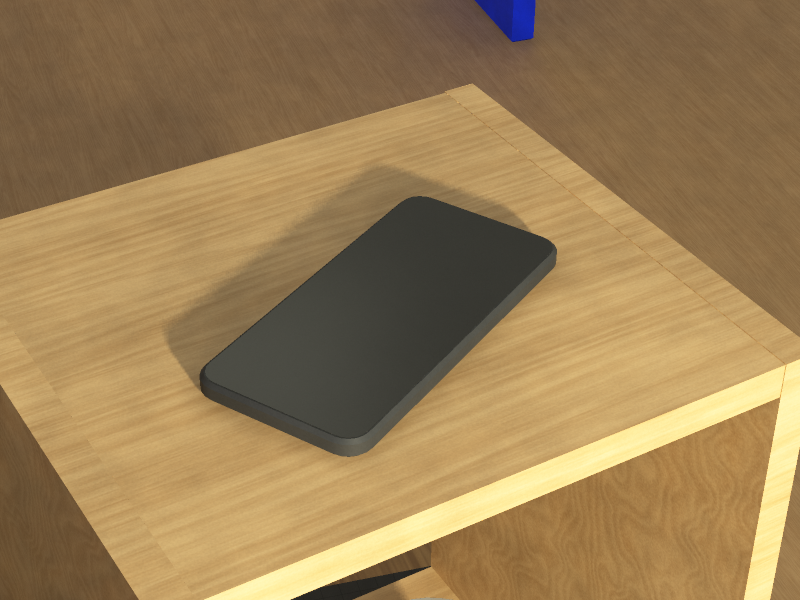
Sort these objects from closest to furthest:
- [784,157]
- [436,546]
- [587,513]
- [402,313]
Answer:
[402,313], [587,513], [436,546], [784,157]

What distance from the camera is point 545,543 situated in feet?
2.74

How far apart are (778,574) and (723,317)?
1.37 meters

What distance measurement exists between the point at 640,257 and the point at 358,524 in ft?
0.62

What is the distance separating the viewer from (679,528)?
2.370 ft

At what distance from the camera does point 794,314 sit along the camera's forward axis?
7.712 feet

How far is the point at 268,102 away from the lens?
9.237 feet

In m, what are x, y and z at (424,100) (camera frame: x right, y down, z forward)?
(0.011, -0.091, 0.782)

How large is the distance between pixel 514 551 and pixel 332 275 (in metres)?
0.27

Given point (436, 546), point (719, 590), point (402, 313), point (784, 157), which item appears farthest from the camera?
point (784, 157)

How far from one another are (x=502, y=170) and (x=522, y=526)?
0.678ft

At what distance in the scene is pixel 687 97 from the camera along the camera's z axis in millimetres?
2844

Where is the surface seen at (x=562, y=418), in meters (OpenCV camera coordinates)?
(0.057, 0.042, 0.599)

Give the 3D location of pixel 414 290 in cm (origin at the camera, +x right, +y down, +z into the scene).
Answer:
(0.5, -0.4, 64.6)

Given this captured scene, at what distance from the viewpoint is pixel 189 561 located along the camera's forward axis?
21.24 inches

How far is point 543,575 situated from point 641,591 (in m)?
0.09

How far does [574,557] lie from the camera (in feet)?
2.67

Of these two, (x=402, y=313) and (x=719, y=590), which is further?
(x=719, y=590)

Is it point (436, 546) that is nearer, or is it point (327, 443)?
point (327, 443)

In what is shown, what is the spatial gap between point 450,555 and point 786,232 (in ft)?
5.53

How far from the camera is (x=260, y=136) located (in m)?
2.73

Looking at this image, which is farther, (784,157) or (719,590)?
(784,157)

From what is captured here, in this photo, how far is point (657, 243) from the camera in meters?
0.69
